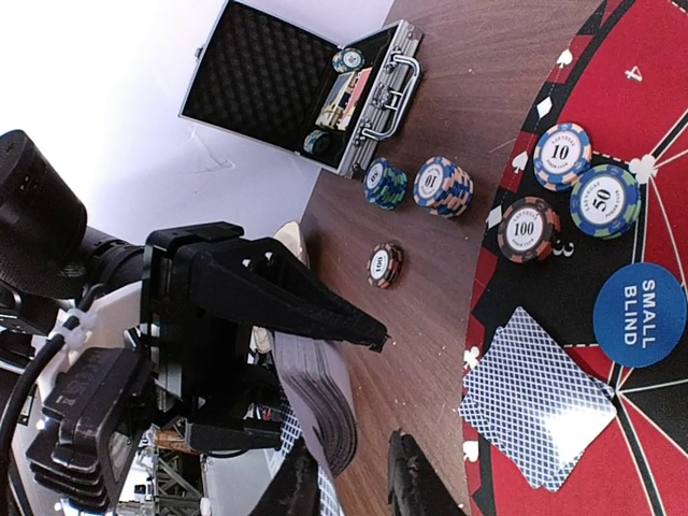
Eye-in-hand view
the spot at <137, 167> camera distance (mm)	515
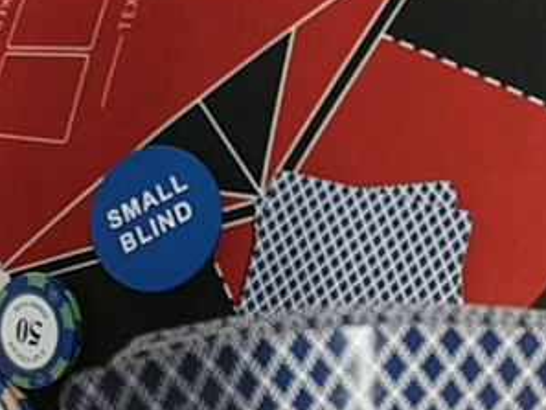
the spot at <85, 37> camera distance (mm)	230
